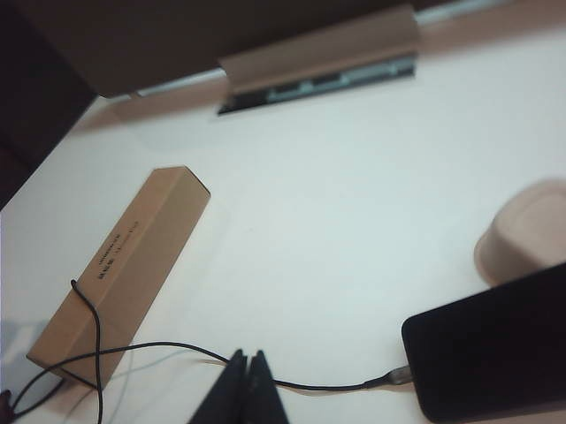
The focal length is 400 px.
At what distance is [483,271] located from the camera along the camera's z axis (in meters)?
0.36

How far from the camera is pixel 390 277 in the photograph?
1.310 ft

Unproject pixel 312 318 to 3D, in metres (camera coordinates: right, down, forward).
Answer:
(0.025, 0.109, 0.406)

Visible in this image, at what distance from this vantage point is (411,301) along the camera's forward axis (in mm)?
375

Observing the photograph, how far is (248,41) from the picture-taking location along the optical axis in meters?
0.76

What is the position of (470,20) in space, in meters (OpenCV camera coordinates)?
(0.276, -0.287, 0.610)

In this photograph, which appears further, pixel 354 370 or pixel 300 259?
pixel 300 259

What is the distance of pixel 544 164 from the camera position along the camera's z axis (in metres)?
0.41

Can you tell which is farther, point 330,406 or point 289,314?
point 289,314

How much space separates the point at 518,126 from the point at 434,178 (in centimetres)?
10.8

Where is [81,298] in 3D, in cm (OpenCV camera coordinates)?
(-23.7, 10.1, 46.5)

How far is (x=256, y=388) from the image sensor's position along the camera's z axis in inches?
3.25

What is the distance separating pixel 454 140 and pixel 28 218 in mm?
809

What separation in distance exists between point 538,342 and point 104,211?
0.67 m

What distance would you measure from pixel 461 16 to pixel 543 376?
561 mm

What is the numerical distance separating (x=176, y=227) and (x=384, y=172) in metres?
0.29

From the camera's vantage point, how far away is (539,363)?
0.872 ft

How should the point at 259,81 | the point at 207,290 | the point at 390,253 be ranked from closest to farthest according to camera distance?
the point at 390,253 → the point at 207,290 → the point at 259,81

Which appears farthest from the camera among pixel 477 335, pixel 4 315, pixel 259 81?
pixel 259 81

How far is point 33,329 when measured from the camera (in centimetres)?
58.4

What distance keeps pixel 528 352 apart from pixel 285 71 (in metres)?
0.62

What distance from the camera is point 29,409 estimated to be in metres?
0.48
